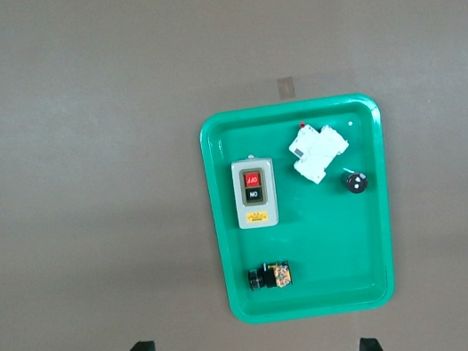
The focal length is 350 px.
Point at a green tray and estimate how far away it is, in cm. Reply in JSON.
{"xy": [330, 233], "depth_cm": 55.6}
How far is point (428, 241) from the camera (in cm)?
55.8
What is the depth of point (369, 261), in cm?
56.3
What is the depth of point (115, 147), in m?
0.53
